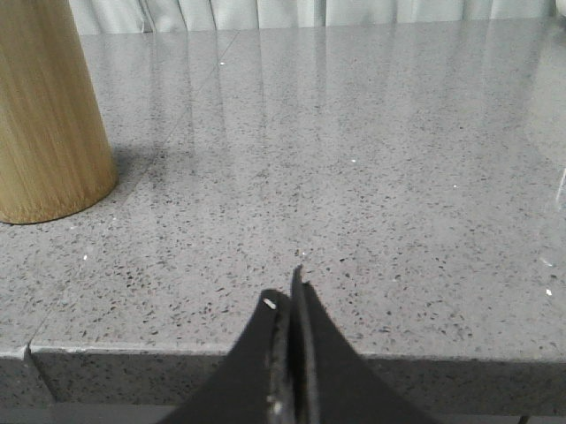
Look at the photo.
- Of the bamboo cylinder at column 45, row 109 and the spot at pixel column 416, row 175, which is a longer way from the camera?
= spot at pixel column 416, row 175
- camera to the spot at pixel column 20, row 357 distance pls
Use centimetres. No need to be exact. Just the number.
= 18
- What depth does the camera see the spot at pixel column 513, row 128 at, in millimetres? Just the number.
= 345
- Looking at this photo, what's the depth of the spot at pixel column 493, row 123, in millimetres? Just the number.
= 355
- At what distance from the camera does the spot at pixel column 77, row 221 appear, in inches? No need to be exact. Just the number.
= 10
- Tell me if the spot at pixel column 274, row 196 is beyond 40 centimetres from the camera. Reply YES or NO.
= NO
